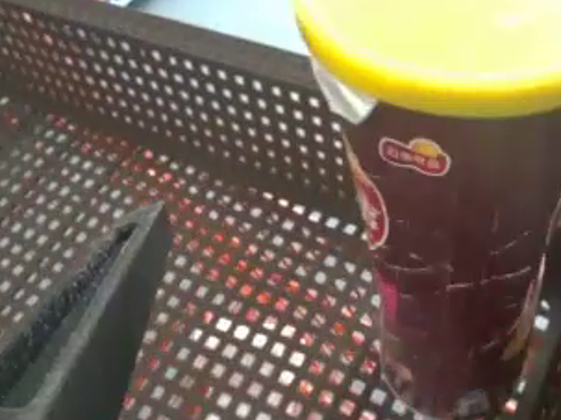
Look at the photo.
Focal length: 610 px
pixel [126, 63] distance from viewpoint (m) ... 0.339
camera range to the chip can at [478, 184] (m) ... 0.111
3D distance between the chip can at [478, 184] and pixel [523, 123] (m) ... 0.016
pixel [300, 311] depth estimate (m) ... 0.304
Euclidean pixel [126, 63]–pixel [552, 89] (m) ... 0.279
pixel [552, 89] distance to camera (m) ... 0.093
